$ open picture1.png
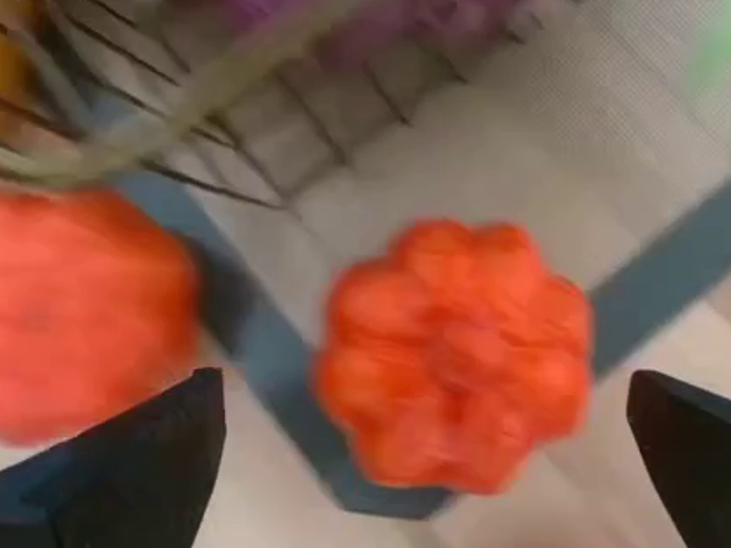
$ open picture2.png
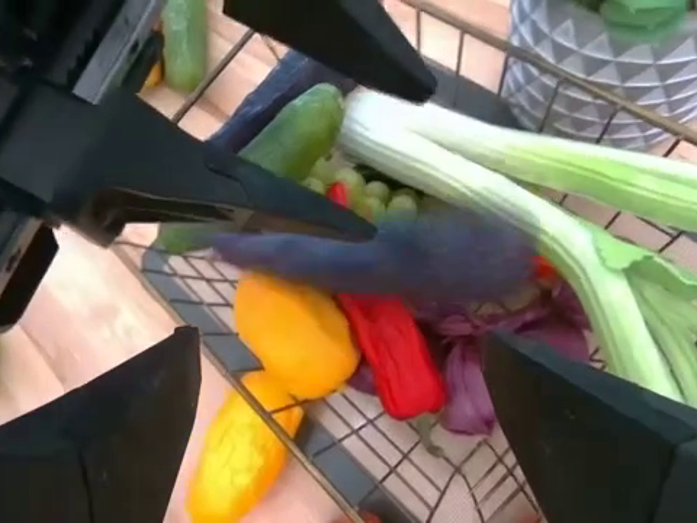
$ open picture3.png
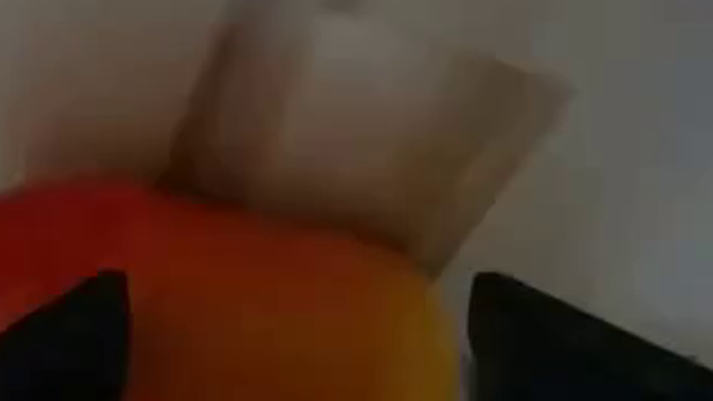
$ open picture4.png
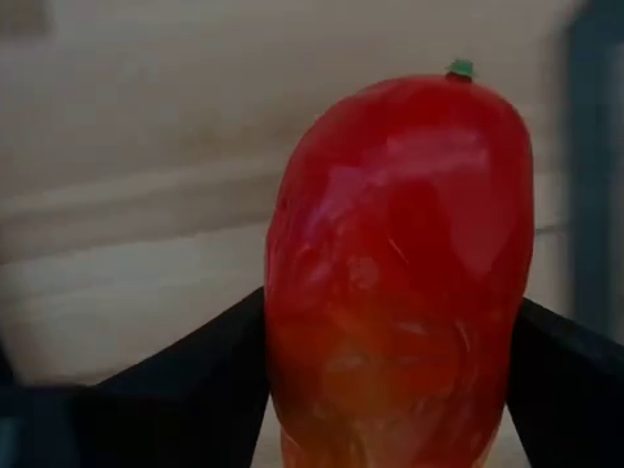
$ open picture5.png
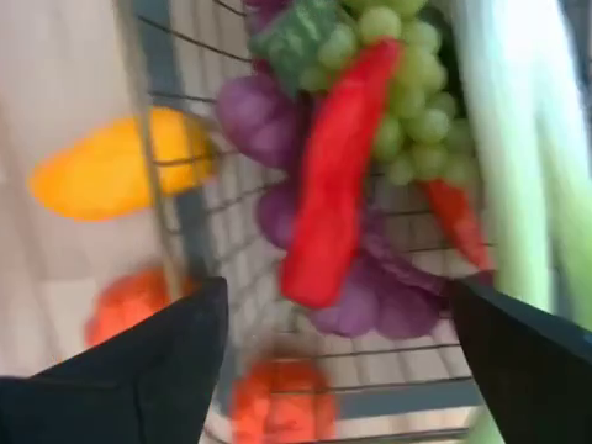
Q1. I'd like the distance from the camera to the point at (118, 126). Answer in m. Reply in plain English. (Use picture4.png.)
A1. The point at (118, 126) has a depth from the camera of 0.146 m.

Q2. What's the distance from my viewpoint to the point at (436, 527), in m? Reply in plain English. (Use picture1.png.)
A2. The camera sees the point at (436, 527) at a depth of 0.190 m.

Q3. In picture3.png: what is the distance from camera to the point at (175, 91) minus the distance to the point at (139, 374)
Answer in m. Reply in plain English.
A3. The range offset of the point at (175, 91) beyond the point at (139, 374) is 0.023 m.

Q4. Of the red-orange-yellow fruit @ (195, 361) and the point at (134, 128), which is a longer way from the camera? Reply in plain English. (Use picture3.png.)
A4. Of the red-orange-yellow fruit @ (195, 361) and the point at (134, 128), the more remote from the camera is the point at (134, 128).

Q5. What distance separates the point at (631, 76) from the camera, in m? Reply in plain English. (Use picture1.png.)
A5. The point at (631, 76) lies at roughly 0.207 m from the camera.

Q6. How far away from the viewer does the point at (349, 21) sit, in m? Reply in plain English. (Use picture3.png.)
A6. Relative to the camera, the point at (349, 21) sits at a depth of 0.121 m.

